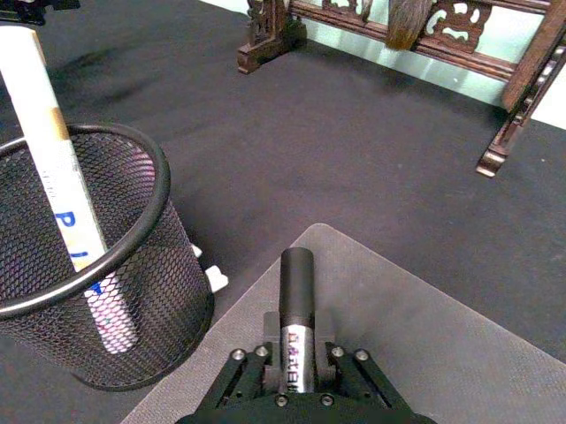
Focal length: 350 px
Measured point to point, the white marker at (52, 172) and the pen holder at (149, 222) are 0.057 meters apart.
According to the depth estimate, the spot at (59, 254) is 0.177 meters from the camera.
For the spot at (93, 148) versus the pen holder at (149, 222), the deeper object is the spot at (93, 148).
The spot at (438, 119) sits 0.306 meters from the camera.
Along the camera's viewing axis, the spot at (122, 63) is 0.385 meters out.
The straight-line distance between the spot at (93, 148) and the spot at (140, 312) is 0.075 meters.
